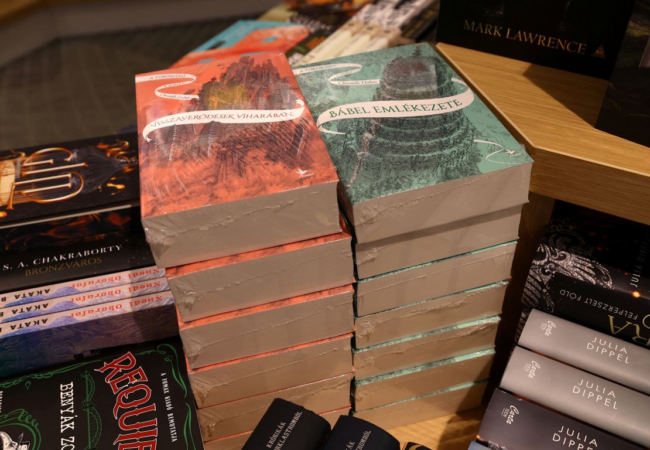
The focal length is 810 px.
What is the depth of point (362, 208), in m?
0.55
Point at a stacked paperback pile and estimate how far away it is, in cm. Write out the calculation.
Location: (421, 224)
Edges: (400, 47), (439, 413)
Size in pixels = √((439 − 400)² + (413 − 47)²) = 368 px
True size ≈ 28.5 cm
Depth = focal length × true size ÷ size in pixels = 810 × 28.5 ÷ 368 = 62.7 cm
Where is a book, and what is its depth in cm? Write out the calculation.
Location: (411, 142)
Edges: (300, 65), (514, 206)
Size in pixels = √((514 − 300)² + (206 − 65)²) = 256 px
True size ≈ 18.8 cm
Depth = focal length × true size ÷ size in pixels = 810 × 18.8 ÷ 256 = 59.5 cm
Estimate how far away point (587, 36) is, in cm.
64.4
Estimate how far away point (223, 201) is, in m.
0.53
